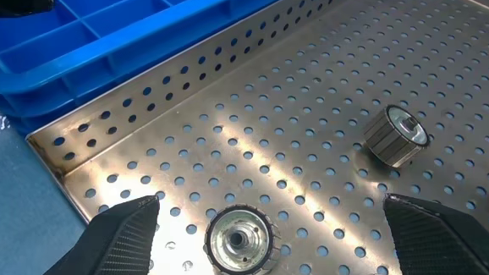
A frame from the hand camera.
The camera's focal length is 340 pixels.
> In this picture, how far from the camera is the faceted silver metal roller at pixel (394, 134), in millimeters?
~222 mm.
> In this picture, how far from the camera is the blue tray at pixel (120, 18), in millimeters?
~253 mm.
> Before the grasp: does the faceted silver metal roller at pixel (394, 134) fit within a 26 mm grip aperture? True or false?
False.
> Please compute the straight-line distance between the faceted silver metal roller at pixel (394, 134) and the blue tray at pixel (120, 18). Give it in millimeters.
~217 mm.
